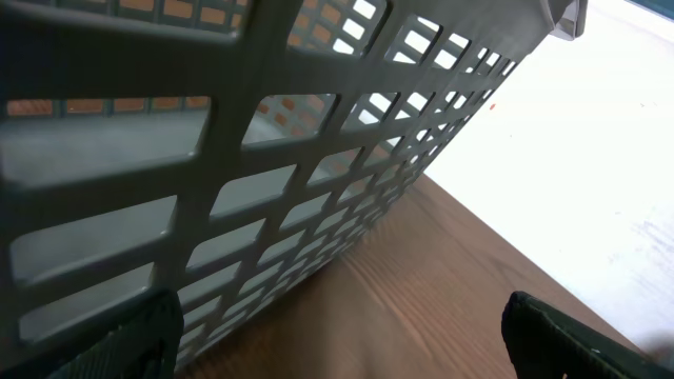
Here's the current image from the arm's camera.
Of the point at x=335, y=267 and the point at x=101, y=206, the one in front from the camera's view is the point at x=101, y=206.
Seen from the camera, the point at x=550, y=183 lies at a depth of 55 centimeters.
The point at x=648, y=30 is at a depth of 44 centimeters.
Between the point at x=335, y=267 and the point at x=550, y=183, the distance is 41 centimeters.
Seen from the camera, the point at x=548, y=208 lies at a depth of 56 centimeters.
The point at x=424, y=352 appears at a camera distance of 32 centimeters.
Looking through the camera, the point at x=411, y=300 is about 37 centimeters away.
